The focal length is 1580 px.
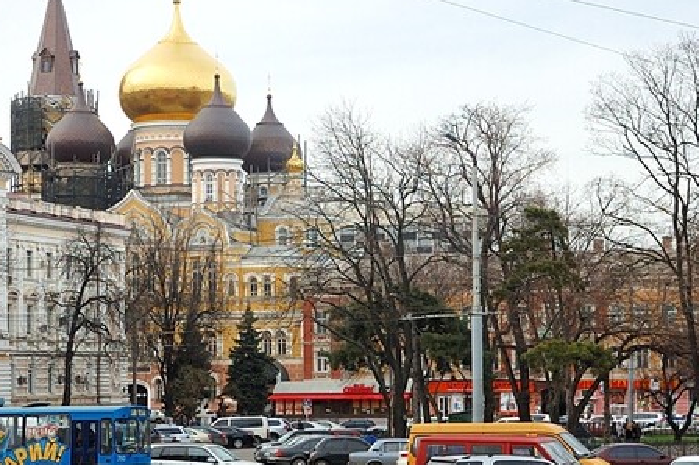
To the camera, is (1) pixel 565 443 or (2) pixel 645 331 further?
(2) pixel 645 331

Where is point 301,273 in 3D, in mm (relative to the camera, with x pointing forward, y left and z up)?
(71036, 2135, -1865)

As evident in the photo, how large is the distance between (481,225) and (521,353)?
26.7 feet

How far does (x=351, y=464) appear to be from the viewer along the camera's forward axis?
58.5 m

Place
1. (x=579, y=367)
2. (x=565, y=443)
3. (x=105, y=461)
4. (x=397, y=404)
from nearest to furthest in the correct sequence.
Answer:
(x=565, y=443) < (x=105, y=461) < (x=579, y=367) < (x=397, y=404)

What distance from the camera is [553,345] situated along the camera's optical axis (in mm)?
54371

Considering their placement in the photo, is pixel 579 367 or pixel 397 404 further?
pixel 397 404

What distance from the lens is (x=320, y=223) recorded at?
73.5 metres

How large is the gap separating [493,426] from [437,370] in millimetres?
39826

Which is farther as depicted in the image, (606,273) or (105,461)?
(606,273)

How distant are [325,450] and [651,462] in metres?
14.8

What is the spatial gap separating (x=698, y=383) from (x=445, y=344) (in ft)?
36.1

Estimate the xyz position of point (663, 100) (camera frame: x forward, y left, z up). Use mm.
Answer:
(54107, -10825, 4540)

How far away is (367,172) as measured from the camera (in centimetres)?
6457

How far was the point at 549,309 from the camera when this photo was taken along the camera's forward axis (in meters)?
64.9

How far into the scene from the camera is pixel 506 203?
65.4 metres

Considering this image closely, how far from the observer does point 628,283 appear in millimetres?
67082

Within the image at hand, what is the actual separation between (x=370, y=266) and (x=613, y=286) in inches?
435

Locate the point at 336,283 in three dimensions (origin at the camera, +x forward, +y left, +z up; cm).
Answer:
(7222, 60, -232)

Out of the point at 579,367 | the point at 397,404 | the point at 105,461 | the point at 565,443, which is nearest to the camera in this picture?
the point at 565,443

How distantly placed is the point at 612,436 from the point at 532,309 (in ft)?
28.1

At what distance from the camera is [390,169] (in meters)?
65.0

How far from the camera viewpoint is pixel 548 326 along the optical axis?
63.5m
